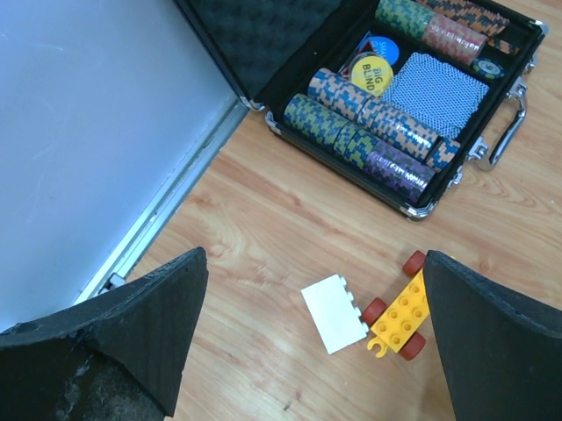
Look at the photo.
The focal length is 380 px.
<question>Which is closer to the camera if you compare the spot at pixel (560, 104) and the spot at pixel (491, 310)?</question>
<answer>spot at pixel (491, 310)</answer>
<question>Which is closer to the camera if you compare the spot at pixel (58, 83) and the spot at pixel (219, 239)?</question>
<answer>spot at pixel (58, 83)</answer>
<question>Estimate the distance from the camera to the spot at pixel (127, 278). Use cm. Leave out the unit.</question>
<answer>42.2</answer>
<question>Can you tell how far the spot at pixel (83, 257) is from the camera in cm? Leave out the unit.</question>
<answer>44.7</answer>
<question>How far back from the lens is the spot at pixel (507, 130) in cm? Leave out the unit.</question>
<answer>41.1</answer>
<question>Now find how far the spot at pixel (83, 257) is from the spot at pixel (58, 83). Use cm. Leave out the unit.</question>
<answer>20.3</answer>
